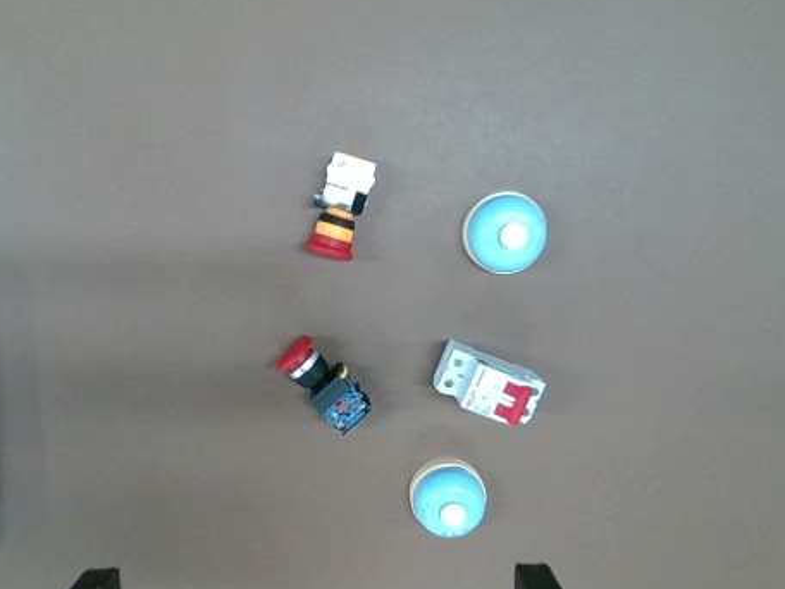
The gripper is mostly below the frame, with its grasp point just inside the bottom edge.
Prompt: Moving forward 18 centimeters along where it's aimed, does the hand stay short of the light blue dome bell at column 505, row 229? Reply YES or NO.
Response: YES

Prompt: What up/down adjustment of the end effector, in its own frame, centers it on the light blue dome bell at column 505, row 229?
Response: 9.8 centimeters up

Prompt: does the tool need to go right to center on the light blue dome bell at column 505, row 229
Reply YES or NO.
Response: YES

